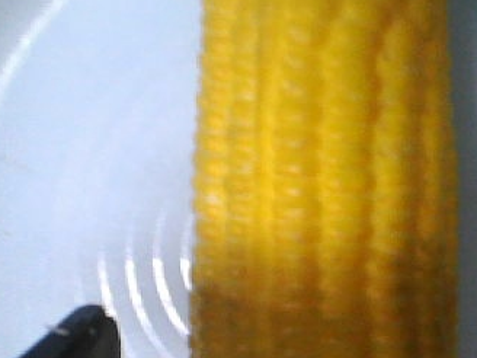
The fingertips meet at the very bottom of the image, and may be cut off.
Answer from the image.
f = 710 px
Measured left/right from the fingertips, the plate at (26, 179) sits 69 mm to the left.
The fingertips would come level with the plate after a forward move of 60 mm.
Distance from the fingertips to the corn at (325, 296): 13 mm.
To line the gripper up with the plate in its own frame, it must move 6 mm up.
